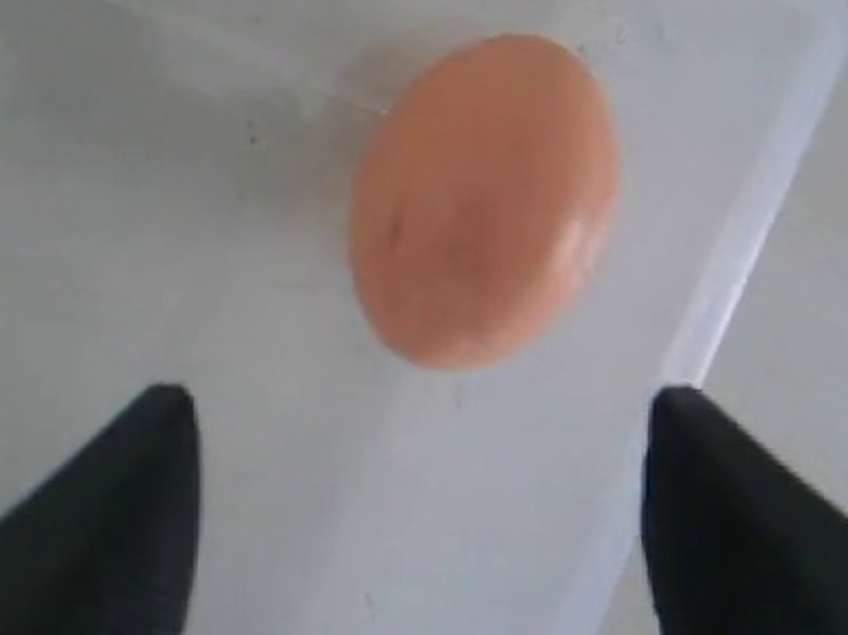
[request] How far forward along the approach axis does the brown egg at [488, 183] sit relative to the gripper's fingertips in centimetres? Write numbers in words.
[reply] Five centimetres.
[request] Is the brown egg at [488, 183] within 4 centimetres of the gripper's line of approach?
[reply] Yes.
